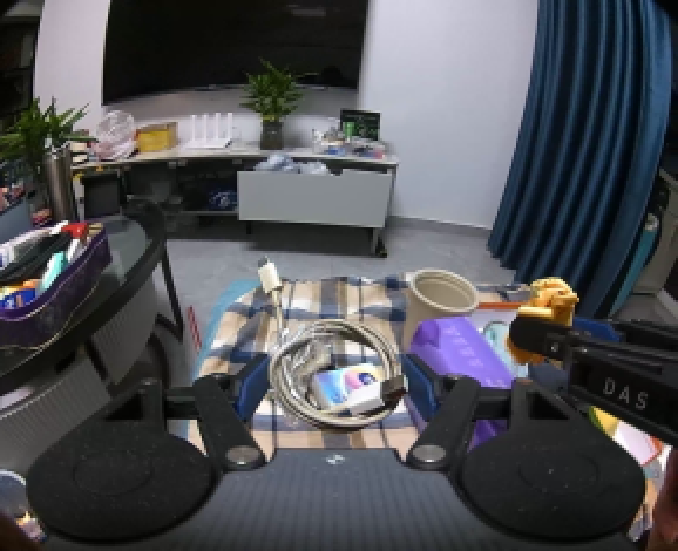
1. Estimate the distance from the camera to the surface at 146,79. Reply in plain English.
Somewhere near 1.15 m.
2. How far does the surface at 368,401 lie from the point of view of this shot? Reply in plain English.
Approximately 0.12 m.
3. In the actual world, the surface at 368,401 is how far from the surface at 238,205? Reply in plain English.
Roughly 1.34 m.
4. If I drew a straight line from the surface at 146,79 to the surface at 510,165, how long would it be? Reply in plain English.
I get 2.11 m.
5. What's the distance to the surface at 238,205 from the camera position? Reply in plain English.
Maybe 1.32 m.
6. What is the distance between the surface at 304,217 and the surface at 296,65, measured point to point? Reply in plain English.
Around 0.77 m, point to point.
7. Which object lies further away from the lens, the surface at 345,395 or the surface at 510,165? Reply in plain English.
It would be the surface at 510,165.
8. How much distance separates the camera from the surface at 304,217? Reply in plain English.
I'd estimate 1.26 m.
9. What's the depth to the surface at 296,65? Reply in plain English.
Looks like 1.22 m.
